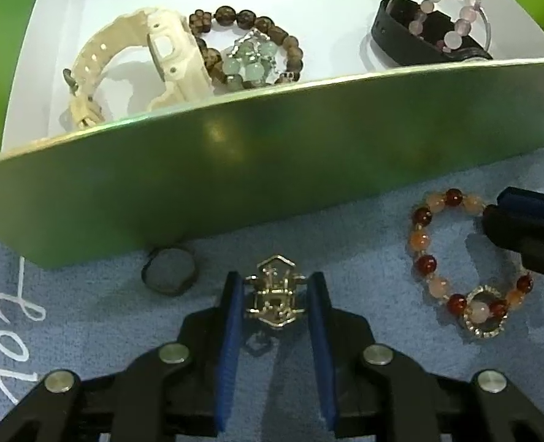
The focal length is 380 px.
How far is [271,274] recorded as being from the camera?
119 millimetres

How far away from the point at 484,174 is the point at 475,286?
0.056 metres

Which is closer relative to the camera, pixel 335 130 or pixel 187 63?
pixel 335 130

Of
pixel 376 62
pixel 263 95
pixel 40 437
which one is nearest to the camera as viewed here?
pixel 40 437

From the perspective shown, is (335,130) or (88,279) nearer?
(335,130)

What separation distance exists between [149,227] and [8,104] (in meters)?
0.076

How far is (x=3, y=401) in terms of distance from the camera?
10.7 cm

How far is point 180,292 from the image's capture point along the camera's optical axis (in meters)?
0.131

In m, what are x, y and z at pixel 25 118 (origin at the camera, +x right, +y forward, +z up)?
(-0.103, 0.129, 0.041)

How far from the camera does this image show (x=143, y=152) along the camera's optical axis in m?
0.083

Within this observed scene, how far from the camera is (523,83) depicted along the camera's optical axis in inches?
3.90

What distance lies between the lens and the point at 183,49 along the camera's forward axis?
12.9cm

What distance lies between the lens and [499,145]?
0.468ft

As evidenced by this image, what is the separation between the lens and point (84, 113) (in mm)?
133

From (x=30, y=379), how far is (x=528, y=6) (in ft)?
1.019

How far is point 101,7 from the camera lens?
192 mm

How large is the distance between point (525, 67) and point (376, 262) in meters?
0.089

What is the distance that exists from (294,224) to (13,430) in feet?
0.383

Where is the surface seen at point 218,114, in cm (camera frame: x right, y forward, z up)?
(-1.2, 7.9, 2.3)

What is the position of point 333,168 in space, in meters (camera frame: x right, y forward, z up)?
(0.020, 0.117, 0.016)

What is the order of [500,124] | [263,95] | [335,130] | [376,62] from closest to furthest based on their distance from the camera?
[263,95], [335,130], [500,124], [376,62]

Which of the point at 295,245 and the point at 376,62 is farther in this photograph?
the point at 376,62

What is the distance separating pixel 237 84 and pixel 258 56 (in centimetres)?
1.9
